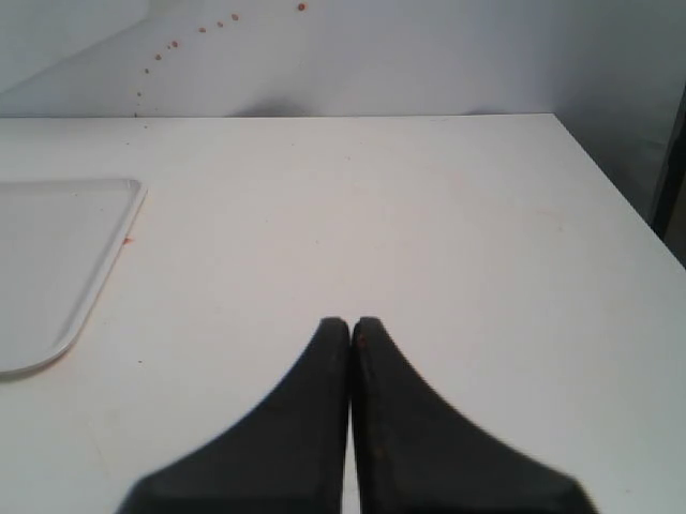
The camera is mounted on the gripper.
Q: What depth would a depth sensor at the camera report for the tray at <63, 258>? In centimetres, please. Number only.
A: 47.3
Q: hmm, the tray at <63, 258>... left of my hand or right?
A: left
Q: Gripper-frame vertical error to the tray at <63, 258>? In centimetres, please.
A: 11.0 down
